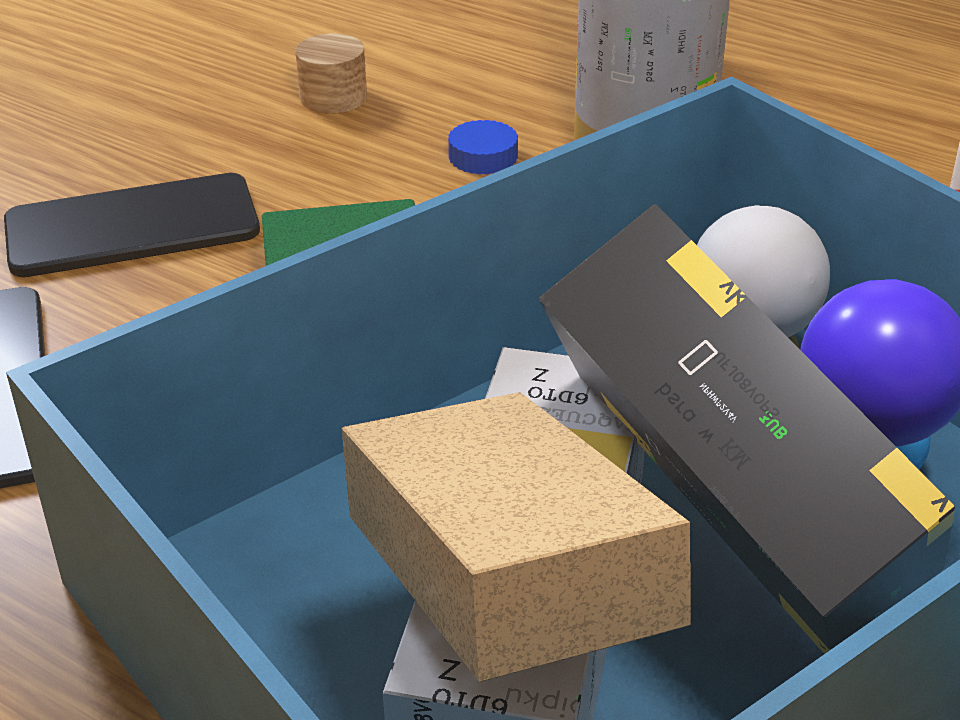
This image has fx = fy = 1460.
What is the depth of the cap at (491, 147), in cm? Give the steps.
Actual size ≈ 4.3 cm
Opposite edges: (448, 147), (517, 147)
Apparent size = 517 − 448 = 69 px
Depth = focal length × actual size / apparent size = 1460 × 4.3 / 69 = 91.0 cm
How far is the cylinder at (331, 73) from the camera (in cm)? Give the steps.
Actual size ≈ 5.5 cm
Opposite edges: (328, 34), (335, 112)
Apparent size = √((335 − 328)² + (112 − 34)²) = 78 px
Depth = focal length × actual size / apparent size = 1460 × 5.5 / 78 = 102.9 cm
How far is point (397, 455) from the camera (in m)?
0.525
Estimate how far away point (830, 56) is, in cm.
104.1
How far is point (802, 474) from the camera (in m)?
0.515
